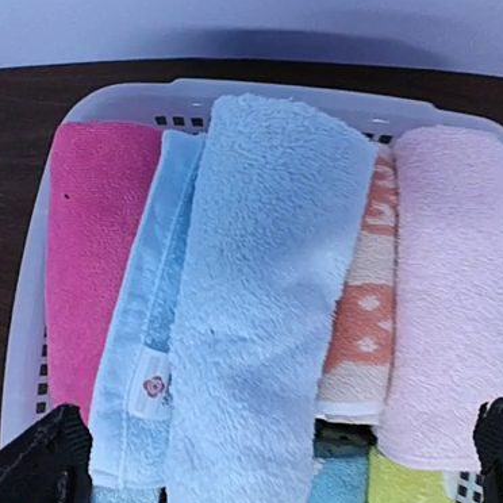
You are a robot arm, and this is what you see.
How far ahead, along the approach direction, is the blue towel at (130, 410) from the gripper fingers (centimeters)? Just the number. 5.2
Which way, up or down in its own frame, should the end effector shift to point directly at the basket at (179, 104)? up
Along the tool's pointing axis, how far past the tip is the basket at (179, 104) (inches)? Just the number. 6.9
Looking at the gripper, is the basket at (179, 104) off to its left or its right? left
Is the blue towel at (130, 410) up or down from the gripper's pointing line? down
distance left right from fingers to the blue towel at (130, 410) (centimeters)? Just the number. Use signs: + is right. -6.1
